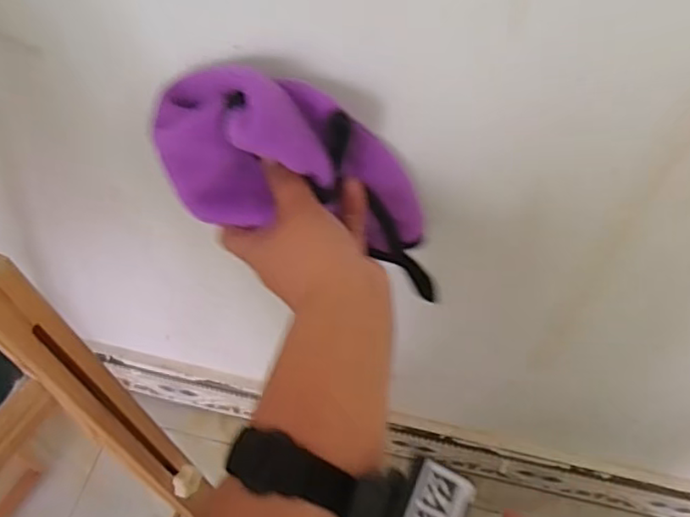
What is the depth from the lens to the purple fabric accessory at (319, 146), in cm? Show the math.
Opposite edges: (154, 120), (422, 213)
True span parallel to the image plane: about 17.9 cm
Span in the image = sqrt((422 - 154)^2 + (213 - 120)^2) = 284 px
Focal length: about 620 px
Depth = focal length * true span / span in the image = 620 * 17.9 / 284 = 39.1 cm
